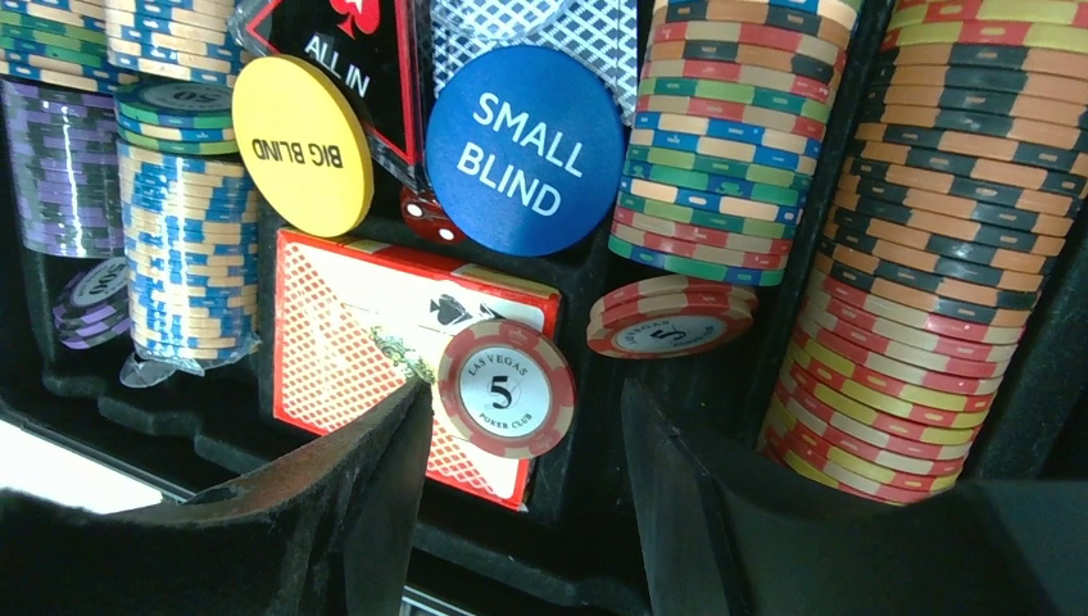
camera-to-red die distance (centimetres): 15
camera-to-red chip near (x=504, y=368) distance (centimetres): 15
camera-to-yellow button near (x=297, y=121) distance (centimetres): 14
